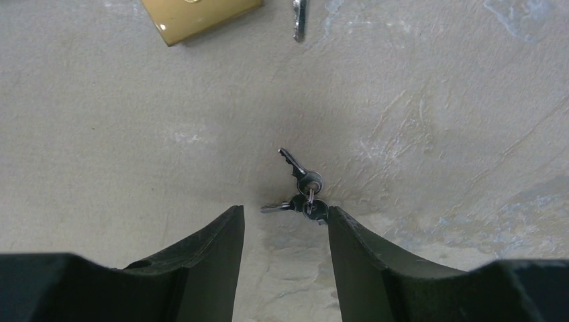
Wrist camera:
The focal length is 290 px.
Q: Must the end effector translate rightward to align with the brass padlock at pixel (182, 17)?
A: nope
Q: The small silver key at pixel (308, 178) sideways from the fingers: how far?
A: right 0.5 inches
Q: how far do the fingers have to go forward to get to the small silver key at pixel (308, 178)
A: about 0.9 inches
